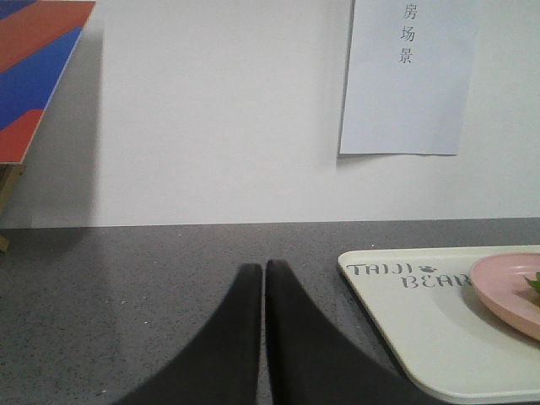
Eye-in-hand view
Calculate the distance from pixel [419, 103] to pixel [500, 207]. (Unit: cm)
24.1 centimeters
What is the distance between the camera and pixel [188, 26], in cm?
63.4 centimeters
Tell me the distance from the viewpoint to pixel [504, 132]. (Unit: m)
0.703 meters
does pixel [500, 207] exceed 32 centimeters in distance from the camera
Yes
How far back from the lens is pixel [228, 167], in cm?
68.7 centimeters
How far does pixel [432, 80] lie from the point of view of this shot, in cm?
66.8 centimeters
